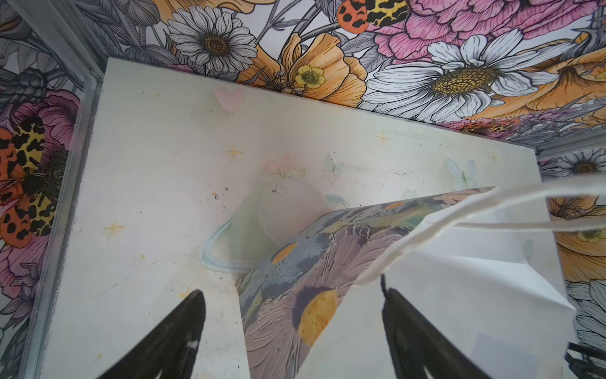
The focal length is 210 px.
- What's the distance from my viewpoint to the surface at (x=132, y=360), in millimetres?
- Somewhere near 61 millimetres.
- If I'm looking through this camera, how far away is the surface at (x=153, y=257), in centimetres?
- About 30.3 centimetres from the camera.
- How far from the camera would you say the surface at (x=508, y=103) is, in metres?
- 0.463 metres from the camera.
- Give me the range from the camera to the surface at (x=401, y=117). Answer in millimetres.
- Approximately 511 millimetres.
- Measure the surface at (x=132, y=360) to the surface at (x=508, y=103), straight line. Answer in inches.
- They're about 26.9 inches apart.
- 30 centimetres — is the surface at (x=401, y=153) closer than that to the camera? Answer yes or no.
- No
